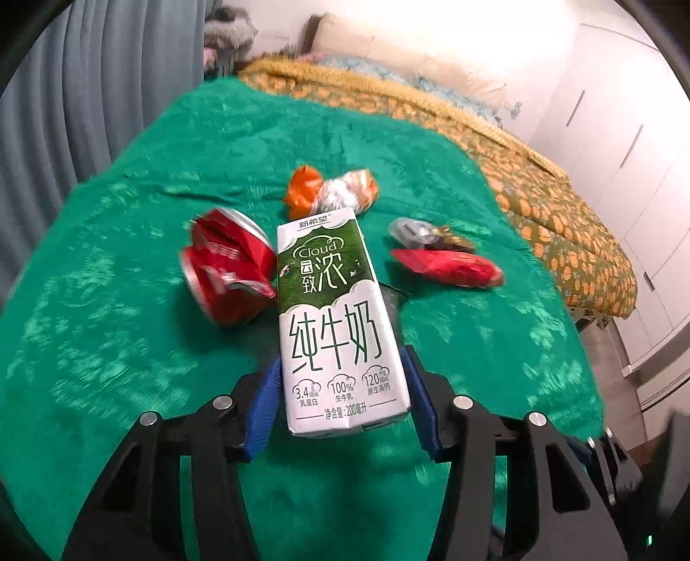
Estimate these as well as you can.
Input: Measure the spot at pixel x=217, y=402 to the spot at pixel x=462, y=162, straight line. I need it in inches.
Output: Around 23 inches.
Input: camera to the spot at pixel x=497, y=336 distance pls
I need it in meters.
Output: Roughly 0.21 meters.
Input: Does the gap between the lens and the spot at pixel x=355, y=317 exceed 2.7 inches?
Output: yes
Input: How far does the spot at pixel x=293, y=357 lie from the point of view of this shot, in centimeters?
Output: Maybe 10 centimeters.
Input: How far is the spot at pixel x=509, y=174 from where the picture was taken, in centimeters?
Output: That's 59 centimeters.
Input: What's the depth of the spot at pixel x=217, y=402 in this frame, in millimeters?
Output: The camera is 72 millimeters from the spot at pixel x=217, y=402.
